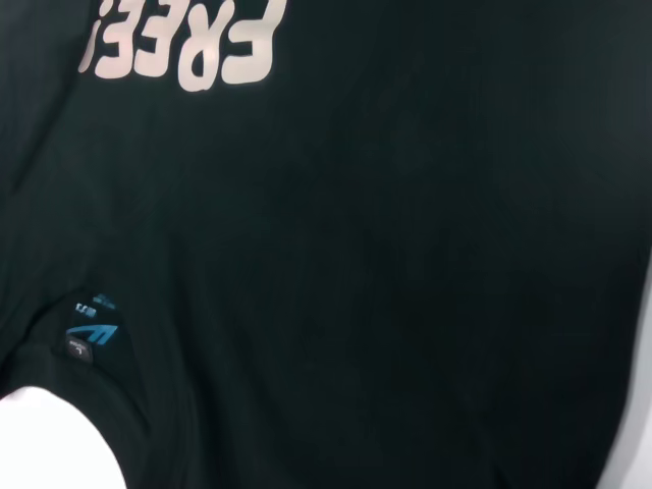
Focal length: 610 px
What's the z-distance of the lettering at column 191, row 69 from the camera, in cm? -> 33.9
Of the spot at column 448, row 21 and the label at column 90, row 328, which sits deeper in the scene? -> label at column 90, row 328
